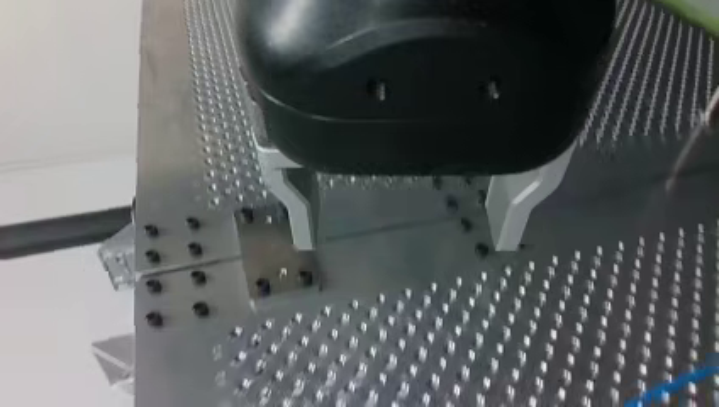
### Point (411,200): less than 1000 millimetres from camera?
1) No 2) Yes
2) Yes

### Which is at a greater distance from the camera, point (295,372) or point (602,117)?
1) point (295,372) 2) point (602,117)
2) point (602,117)

### Please report the distance between the lens and point (234,72).
1) 1099 millimetres 2) 610 millimetres 3) 339 millimetres 4) 1978 millimetres
2) 610 millimetres

### What's the z-distance of point (372,277) from the camera?
1) 114 millimetres 2) 62 millimetres 3) 377 millimetres 4) 207 millimetres
3) 377 millimetres

### What's the extra depth of point (44,72) beyond point (219,340)?
1) 1840 millimetres 2) 928 millimetres
2) 928 millimetres

